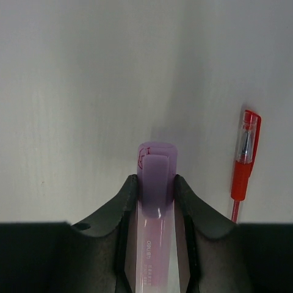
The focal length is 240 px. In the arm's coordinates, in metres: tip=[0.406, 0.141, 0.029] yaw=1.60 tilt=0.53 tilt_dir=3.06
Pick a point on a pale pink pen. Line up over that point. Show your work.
Pale pink pen: pixel (157, 168)
Going straight down, the gripper lands at: (157, 180)
Gap right in the picture ≈ -0.001 m
Gap up in the picture ≈ 0.012 m
Picture right, in the arm's axes = (cos(yaw), sin(yaw)) = (cos(1.60), sin(1.60)) = (-0.029, 1.000)
Picture up, in the arm's axes = (-sin(yaw), cos(yaw)) = (-1.000, -0.029)
Move = gap right × picture right + gap up × picture up = -0.001 × (-0.029, 1.000) + 0.012 × (-1.000, -0.029) = (-0.012, -0.001) m
New position = tip + move = (0.406, 0.141) + (-0.012, -0.001) = (0.394, 0.140) m
Length of the move = √((-0.012)² + (-0.001)²) = 0.012 m
Lined up to begin with (within 0.02 m)? 0.012 < 0.02, so yes
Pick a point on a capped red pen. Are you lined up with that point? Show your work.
Capped red pen: pixel (243, 163)
Going straight down, the gripper lands at: (157, 180)
Gap right in the picture ≈ 0.060 m
Gap up in the picture ≈ 0.002 m
Picture right, in the arm's axes = (cos(yaw), sin(yaw)) = (cos(1.60), sin(1.60)) = (-0.029, 1.000)
Picture up, in the arm's axes = (-sin(yaw), cos(yaw)) = (-1.000, -0.029)
Move = gap right × picture right + gap up × picture up = 0.060 × (-0.029, 1.000) + 0.002 × (-1.000, -0.029) = (-0.004, 0.060) m
New position = tip + move = (0.406, 0.141) + (-0.004, 0.060) = (0.402, 0.201) m
Length of the move = √((-0.004)² + 0.060²) = 0.060 m
Lined up (within 0.02 m)? 0.060 ≥ 0.02, so no
